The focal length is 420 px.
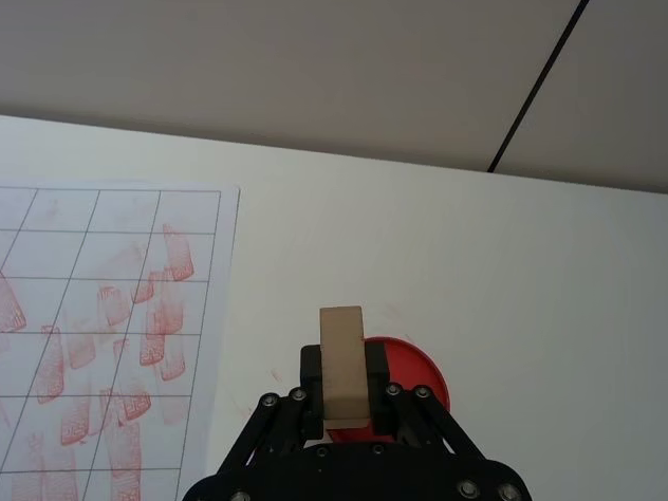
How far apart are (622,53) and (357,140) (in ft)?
0.516

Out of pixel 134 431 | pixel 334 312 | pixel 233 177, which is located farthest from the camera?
pixel 233 177

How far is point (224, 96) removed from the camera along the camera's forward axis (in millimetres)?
271

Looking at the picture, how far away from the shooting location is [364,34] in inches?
8.97

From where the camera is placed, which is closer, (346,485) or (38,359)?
(346,485)

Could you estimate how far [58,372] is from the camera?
0.706 feet

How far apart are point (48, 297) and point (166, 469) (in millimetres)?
118

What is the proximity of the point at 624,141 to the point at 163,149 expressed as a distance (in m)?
0.309

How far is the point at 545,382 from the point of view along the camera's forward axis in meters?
0.231

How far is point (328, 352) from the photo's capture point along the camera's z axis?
0.541 feet

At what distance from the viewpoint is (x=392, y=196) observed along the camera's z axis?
0.279 m

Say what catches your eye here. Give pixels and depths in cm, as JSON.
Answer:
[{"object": "stamp", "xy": [344, 359], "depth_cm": 16.3}]

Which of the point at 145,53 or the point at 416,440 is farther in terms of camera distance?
the point at 145,53

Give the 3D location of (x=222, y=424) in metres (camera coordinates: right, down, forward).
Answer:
(-0.056, 0.088, 0.209)

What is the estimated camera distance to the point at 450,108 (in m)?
0.263

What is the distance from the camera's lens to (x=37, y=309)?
0.752 ft

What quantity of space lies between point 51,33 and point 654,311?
403 millimetres

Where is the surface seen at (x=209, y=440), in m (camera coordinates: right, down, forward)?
(-0.062, 0.094, 0.205)
